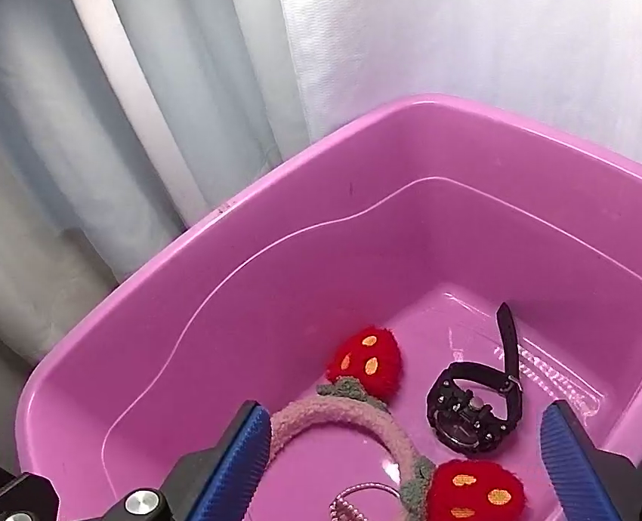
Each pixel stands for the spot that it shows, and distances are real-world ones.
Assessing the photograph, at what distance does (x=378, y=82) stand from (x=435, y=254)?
0.523 feet

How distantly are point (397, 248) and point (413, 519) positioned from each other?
0.675 feet

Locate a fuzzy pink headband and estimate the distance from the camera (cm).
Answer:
[328,414], 34.1 cm

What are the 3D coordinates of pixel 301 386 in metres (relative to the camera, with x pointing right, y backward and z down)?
(-0.017, -0.372, 0.103)

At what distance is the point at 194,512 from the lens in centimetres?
7.5

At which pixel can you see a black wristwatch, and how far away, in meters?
(472, 414), 0.277 meters

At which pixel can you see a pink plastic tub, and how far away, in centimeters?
[253,225], 29.1 centimeters

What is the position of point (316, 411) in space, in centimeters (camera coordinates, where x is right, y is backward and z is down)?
(-0.6, -34.1, 11.4)

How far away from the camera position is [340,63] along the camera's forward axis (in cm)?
27.7

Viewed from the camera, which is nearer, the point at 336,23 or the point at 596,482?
the point at 596,482

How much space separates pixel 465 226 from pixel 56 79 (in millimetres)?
382

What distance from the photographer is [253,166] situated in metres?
0.529

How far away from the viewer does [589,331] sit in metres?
0.289

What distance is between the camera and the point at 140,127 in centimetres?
35.9

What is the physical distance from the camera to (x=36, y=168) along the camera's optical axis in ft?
1.398

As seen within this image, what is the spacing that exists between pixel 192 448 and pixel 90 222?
0.807ft

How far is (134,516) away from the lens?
70 millimetres

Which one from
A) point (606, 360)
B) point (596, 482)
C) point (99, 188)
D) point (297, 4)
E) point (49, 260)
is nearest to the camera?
point (596, 482)

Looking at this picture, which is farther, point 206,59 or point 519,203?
point 206,59

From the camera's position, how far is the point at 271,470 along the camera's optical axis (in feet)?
1.132
